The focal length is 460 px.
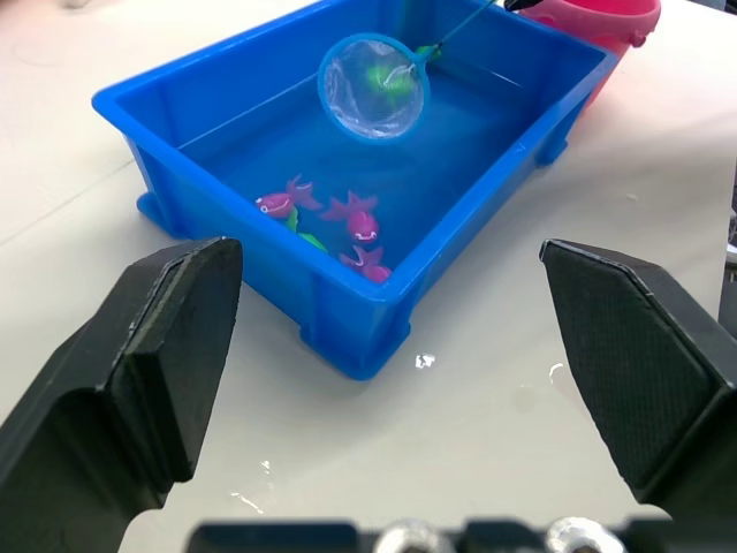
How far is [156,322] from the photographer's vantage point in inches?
2.41

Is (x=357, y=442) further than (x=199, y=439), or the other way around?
(x=357, y=442)

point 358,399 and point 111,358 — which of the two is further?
point 358,399

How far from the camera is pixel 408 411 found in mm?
222

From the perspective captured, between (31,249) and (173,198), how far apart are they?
0.318ft

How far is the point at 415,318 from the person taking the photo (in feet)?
0.835

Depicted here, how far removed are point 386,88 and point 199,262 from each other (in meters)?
0.249

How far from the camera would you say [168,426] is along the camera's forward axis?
6.3 centimetres

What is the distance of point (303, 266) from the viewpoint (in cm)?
18.3

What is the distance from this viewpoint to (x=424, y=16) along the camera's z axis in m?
0.361

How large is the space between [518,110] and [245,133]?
21.9 centimetres

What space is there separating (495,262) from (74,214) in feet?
0.861

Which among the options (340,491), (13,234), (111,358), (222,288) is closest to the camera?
(111,358)

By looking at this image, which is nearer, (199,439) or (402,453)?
(199,439)

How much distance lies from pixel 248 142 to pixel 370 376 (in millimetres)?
175

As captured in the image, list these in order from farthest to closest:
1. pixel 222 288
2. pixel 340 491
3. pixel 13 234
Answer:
pixel 13 234 > pixel 340 491 > pixel 222 288

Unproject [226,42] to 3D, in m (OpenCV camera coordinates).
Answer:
(-0.083, -0.134, 0.260)

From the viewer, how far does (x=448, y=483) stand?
0.202 metres

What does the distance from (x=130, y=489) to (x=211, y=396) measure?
0.019 meters

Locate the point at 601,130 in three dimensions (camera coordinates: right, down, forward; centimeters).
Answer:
(20.6, -12.7, 39.8)

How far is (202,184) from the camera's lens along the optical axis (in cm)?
19.1

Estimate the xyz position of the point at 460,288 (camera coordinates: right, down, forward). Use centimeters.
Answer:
(5.4, 0.9, 26.9)

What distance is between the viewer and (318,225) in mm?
267
